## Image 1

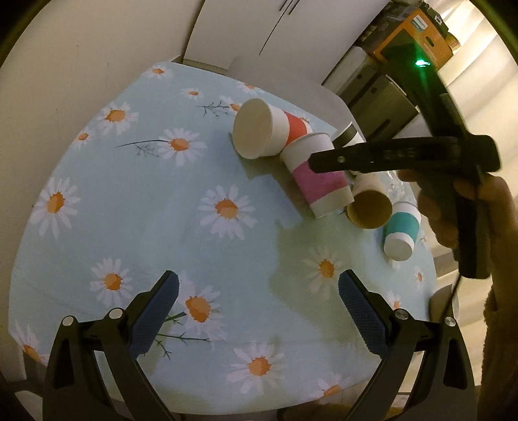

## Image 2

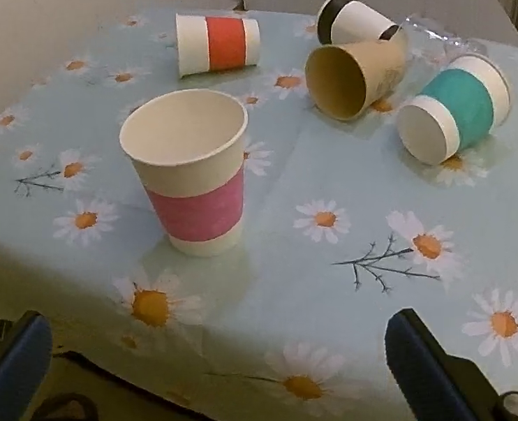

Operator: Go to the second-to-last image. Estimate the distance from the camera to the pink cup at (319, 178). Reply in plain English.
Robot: Depth: 21.3cm.
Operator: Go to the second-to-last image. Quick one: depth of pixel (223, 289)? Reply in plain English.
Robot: The depth is 16.2cm.
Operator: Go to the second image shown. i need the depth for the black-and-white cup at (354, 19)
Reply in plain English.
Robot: The depth is 43.1cm.
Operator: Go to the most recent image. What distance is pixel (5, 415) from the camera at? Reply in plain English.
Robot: That's 7.5cm.
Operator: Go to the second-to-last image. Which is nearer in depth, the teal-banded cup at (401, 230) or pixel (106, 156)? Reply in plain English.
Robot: Pixel (106, 156) is closer to the camera.
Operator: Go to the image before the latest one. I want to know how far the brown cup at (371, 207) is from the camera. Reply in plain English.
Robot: I'd estimate 27.1cm.
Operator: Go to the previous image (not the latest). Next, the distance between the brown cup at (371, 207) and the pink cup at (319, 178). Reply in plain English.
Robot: My estimate is 12.1cm.
